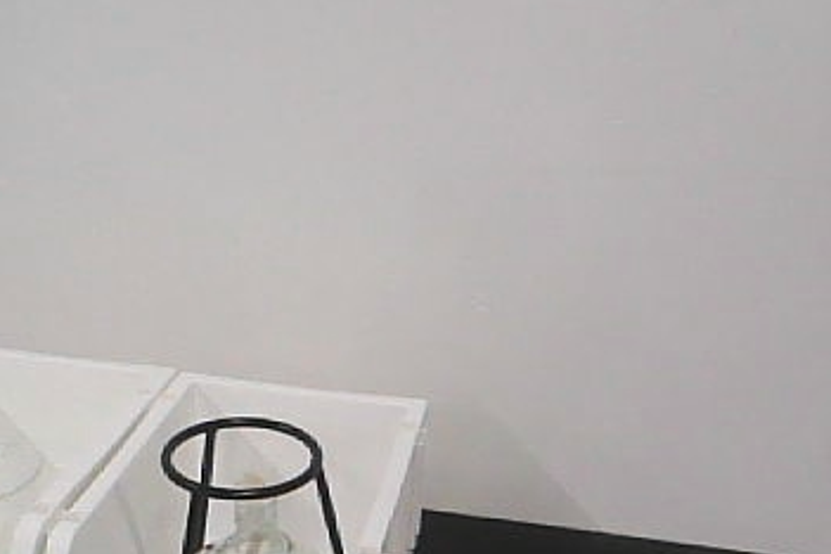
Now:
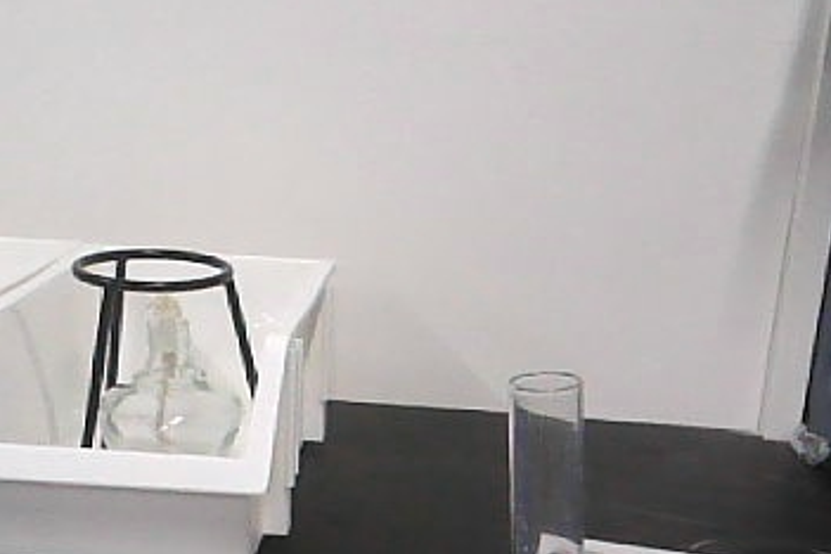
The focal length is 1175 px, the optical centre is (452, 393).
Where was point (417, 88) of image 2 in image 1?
[519, 216]
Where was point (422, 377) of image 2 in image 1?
[513, 493]
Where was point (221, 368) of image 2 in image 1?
[309, 542]
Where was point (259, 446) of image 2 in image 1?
out of view
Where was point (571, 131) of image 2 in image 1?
[681, 265]
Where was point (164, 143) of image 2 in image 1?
[257, 257]
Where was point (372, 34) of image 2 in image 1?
[474, 160]
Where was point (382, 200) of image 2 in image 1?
[478, 322]
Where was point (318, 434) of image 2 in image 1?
out of view
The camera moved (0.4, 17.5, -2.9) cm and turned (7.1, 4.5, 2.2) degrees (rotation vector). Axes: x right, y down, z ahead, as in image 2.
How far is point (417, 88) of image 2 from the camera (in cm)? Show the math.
Match in image 1: (519, 216)
Lens distortion: small
Without the rotation = (519, 216) rotated by (-7.1, -4.5, -2.2) degrees = (422, 362)
Disparity in y = 362 - 88 = 274 px
Pixels from centre = 362 - 393 = -31 px
Depth = (focal length * move down - pixels from centre * move ahead) / disparity = (1175 * 17.5 - (-31) * (-2.9)) / 274 = (20562.5 - 89.9) / 274 = 20472.6 / 274 = 74.7 cm
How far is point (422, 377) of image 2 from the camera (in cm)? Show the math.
Match in image 1: (513, 493)
Lens distortion: small
Without the rotation = (513, 493) rotated by (-7.1, -4.5, -2.2) degrees = (428, 641)
Disparity in y = 641 - 377 = 264 px
Pixels from centre = 641 - 393 = 248 px
Depth = (focal length * move down - pixels from centre * move ahead) / disparity = (1175 * 17.5 - 248 * (-2.9)) / 264 = (20562.5 - (-719.2)) / 264 = 21281.7 / 264 = 80.6 cm
